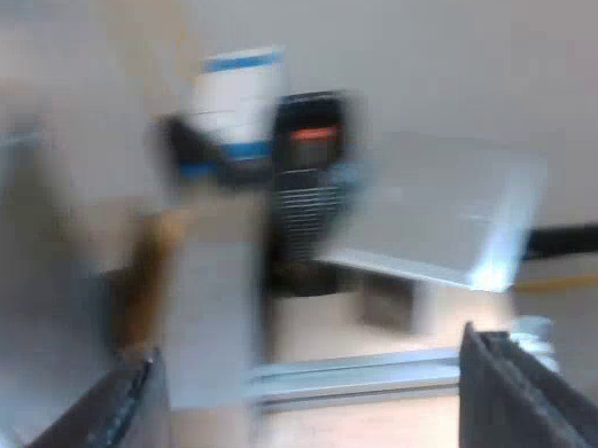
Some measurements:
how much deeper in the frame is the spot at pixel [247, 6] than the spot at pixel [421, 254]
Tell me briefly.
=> It's 21.4 inches farther away.
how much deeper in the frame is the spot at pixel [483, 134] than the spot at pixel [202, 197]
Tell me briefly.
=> It's 23.6 inches farther away.
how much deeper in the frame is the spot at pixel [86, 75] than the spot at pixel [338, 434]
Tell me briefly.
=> It's 21.9 inches farther away.
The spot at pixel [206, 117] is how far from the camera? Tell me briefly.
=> It's 32.0 inches away.
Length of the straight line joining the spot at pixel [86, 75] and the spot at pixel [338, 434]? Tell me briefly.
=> Close to 31.1 inches.
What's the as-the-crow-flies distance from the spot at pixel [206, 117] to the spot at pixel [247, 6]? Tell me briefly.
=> Approximately 13.9 inches.
